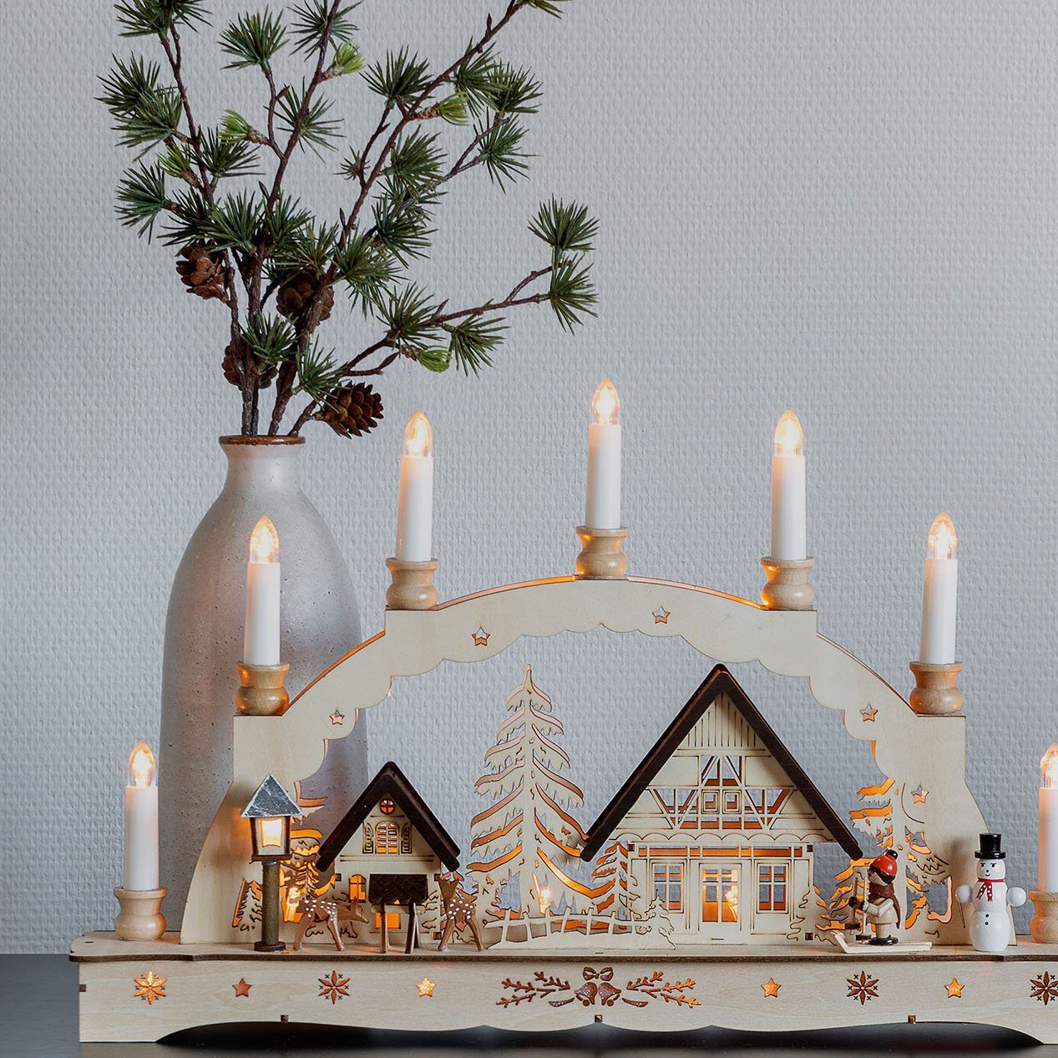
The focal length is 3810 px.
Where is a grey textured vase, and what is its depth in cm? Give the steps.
Position in the image: (221, 644)
Edge pixels: (176, 928), (290, 439)
Size in pixels = √((290 - 176)² + (928 - 439)²) = 502 px
True size ≈ 23.1 cm
Distance = focal length × true size / size in pixels = 3810 × 23.1 / 502 = 175.3 cm
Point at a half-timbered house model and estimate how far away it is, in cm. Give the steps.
Position in the image: (718, 828)
Edge pixels: (701, 680), (732, 944)
Size in pixels = √((732 - 701)² + (944 - 680)²) = 266 px
True size ≈ 11.5 cm
Distance = focal length × true size / size in pixels = 3810 × 11.5 / 266 = 164.7 cm
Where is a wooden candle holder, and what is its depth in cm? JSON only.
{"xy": [602, 888], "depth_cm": 164.2}
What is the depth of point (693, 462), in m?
1.957
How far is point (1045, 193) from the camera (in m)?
1.952
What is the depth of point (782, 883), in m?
1.652
